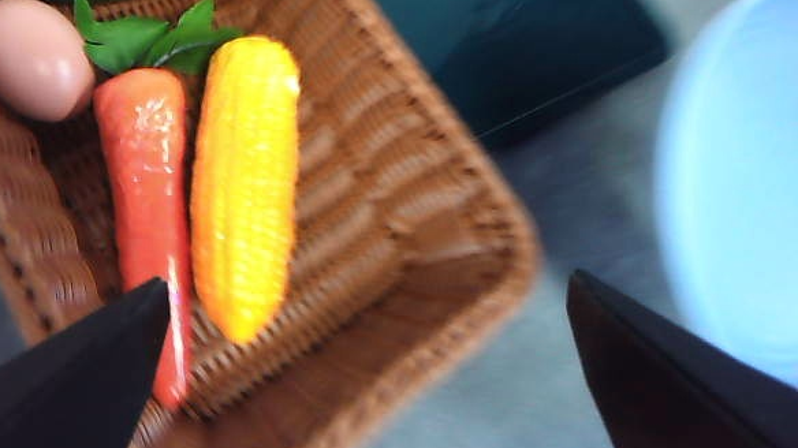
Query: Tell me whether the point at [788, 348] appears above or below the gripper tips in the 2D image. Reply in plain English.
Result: In the 2D image, the point at [788, 348] is below the gripper tips.
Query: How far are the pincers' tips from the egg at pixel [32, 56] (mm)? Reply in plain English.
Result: The egg at pixel [32, 56] is located 212 millimetres from the end effector's fingertips.
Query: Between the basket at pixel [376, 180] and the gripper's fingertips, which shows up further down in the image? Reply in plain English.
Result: The gripper's fingertips are further down in the image.
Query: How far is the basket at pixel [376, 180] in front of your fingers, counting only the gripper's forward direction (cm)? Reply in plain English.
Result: In the pointing direction, the distance still to close between the jaws and the basket at pixel [376, 180] is 19.2 centimetres.
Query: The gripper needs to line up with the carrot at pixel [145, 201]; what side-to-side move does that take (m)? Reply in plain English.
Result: Seen from the wrist camera, the carrot at pixel [145, 201] is offset from the fingertips by 0.096 metres left.
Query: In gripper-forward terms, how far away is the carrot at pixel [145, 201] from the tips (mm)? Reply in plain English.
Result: The along-axis distance from the fingertips to the carrot at pixel [145, 201] works out to 131 millimetres.
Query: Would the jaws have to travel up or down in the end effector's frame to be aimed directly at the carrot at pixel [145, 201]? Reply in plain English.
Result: For pointing at the carrot at pixel [145, 201], the required vertical shift in gripper coordinates is down.
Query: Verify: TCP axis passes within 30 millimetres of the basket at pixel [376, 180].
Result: No
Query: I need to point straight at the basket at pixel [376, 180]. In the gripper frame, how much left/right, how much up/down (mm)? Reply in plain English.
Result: Aligning the claw with the basket at pixel [376, 180] in the tool frame takes 2 millimetres right and 62 millimetres down.
